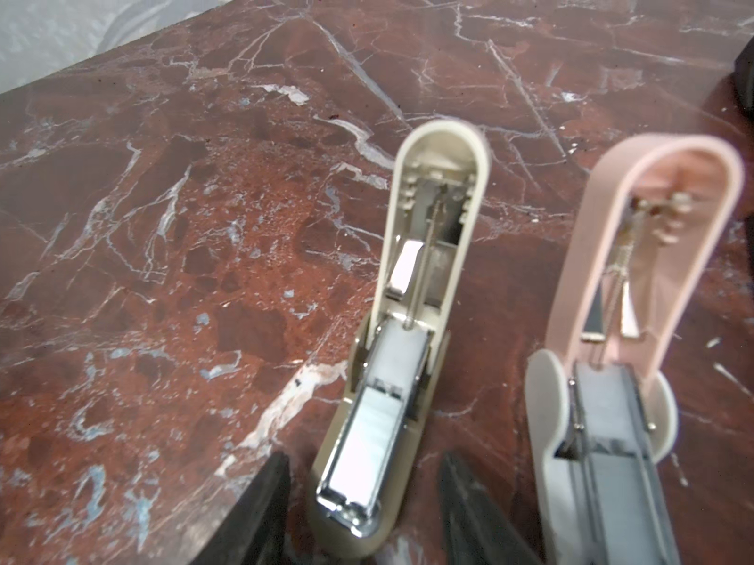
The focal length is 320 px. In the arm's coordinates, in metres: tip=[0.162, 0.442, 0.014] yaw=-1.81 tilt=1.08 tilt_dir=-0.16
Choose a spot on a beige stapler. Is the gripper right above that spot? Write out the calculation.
Beige stapler: pixel (407, 343)
Going straight down, the gripper lands at: (355, 466)
Error right in the image: about 0.018 m
Error up in the image: about 0.030 m
Image right, in the arm's axes = (cos(yaw), sin(yaw)) = (cos(-1.81), sin(-1.81)) = (-0.237, -0.972)
Image up, in the arm's axes = (-sin(yaw), cos(yaw)) = (0.972, -0.237)
Move = error right * image right + error up * image up = 0.018 * (-0.237, -0.972) + 0.030 * (0.972, -0.237) = (0.025, -0.025) m
New position = tip + move = (0.162, 0.442) + (0.025, -0.025) = (0.187, 0.417) m
Distance to move = sqrt(0.025^2 + (-0.025)^2) = 0.035 m
Lined up (within 0.02 m)? 0.035 >= 0.02, so no
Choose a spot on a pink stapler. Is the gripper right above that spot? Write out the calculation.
Pink stapler: pixel (623, 343)
Going straight down, the gripper lands at: (355, 466)
Error right in the image: about 0.077 m
Error up in the image: about 0.024 m
Image right, in the arm's axes = (cos(yaw), sin(yaw)) = (cos(-1.81), sin(-1.81)) = (-0.237, -0.972)
Image up, in the arm's axes = (-sin(yaw), cos(yaw)) = (0.972, -0.237)
Move = error right * image right + error up * image up = 0.077 * (-0.237, -0.972) + 0.024 * (0.972, -0.237) = (0.005, -0.081) m
New position = tip + move = (0.162, 0.442) + (0.005, -0.081) = (0.167, 0.361) m
Distance to move = sqrt(0.005^2 + (-0.081)^2) = 0.081 m
Lined up (within 0.02 m)? 0.081 >= 0.02, so no
